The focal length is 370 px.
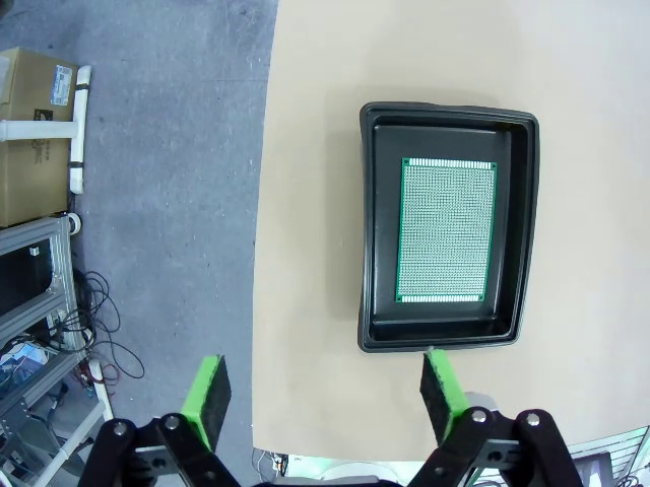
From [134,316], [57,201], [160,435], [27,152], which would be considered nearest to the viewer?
[160,435]

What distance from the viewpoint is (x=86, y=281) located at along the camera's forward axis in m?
1.289

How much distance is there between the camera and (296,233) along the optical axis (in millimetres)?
293

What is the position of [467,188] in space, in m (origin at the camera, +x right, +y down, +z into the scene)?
(0.114, -0.048, 0.276)

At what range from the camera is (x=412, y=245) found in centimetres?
29.0

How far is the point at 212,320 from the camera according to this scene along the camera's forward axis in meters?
1.299

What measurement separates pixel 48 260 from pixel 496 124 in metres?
1.434

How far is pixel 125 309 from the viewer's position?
1.311m

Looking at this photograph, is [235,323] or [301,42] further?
[235,323]

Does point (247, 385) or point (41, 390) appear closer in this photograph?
point (41, 390)

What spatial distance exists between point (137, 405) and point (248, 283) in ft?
2.892

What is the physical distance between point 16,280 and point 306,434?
1181 mm

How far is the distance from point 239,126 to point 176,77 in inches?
11.67

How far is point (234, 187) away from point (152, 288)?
513 mm

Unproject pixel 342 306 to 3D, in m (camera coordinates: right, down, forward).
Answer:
(0.014, 0.050, 0.308)

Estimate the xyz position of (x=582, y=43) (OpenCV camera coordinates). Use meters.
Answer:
(0.235, -0.188, 0.237)

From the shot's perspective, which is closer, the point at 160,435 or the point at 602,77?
the point at 160,435

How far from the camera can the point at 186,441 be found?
0.084 meters

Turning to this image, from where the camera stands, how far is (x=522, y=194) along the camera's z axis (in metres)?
0.258

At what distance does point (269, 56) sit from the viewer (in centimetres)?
106.0

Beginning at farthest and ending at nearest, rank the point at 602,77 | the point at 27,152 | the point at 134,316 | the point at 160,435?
1. the point at 134,316
2. the point at 27,152
3. the point at 602,77
4. the point at 160,435

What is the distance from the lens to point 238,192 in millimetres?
1176

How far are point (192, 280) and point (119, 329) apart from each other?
1.464ft
